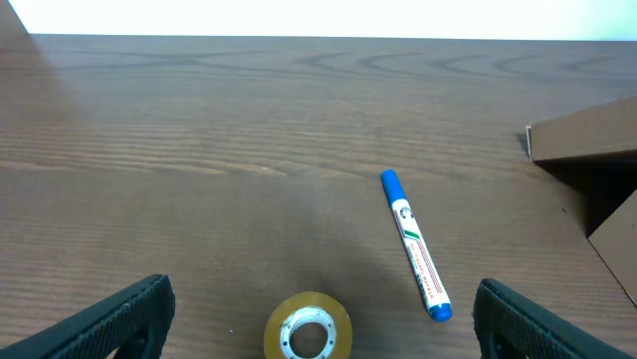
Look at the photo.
the depth at point column 360, row 269 in cm?
Answer: About 25 centimeters.
Taking 10 centimeters as the threshold, is point column 533, row 279 beyond it from the camera?
Answer: Yes.
What depth does the camera see point column 359, row 318 at in cm?
Answer: About 23 centimeters.
